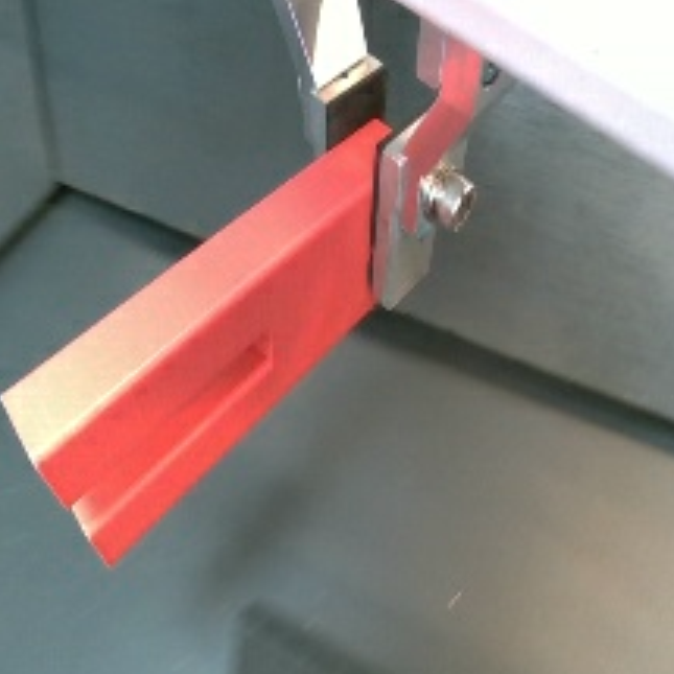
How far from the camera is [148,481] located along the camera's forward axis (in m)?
0.122

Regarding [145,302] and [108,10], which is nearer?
[145,302]

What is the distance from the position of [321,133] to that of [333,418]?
0.320ft

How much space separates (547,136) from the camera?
0.206 meters

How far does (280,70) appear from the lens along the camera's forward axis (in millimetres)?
241

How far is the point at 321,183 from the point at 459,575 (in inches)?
4.54

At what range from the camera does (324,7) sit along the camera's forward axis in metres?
0.134

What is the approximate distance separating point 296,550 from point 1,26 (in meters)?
0.274

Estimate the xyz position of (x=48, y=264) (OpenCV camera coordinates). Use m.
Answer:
(-0.155, -0.029, 0.263)

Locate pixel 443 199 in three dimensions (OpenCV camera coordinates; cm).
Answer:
(2.8, -2.7, 12.9)

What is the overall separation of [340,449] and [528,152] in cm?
12.4

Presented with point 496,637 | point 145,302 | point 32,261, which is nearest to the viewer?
point 145,302

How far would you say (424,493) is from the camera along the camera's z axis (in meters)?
0.192

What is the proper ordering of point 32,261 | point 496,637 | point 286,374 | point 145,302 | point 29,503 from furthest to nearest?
point 32,261
point 29,503
point 496,637
point 286,374
point 145,302

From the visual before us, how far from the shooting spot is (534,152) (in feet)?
0.682

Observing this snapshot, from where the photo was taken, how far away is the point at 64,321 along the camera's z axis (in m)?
0.243

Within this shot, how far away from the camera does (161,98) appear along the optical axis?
262mm

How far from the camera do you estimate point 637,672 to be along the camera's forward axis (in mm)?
159

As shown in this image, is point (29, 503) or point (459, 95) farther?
point (29, 503)

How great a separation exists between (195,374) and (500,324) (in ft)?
0.468

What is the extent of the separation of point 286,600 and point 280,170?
14.9 cm

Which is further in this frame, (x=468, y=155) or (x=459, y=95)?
(x=468, y=155)

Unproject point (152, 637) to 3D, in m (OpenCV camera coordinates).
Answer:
(-0.064, 0.078, 0.168)
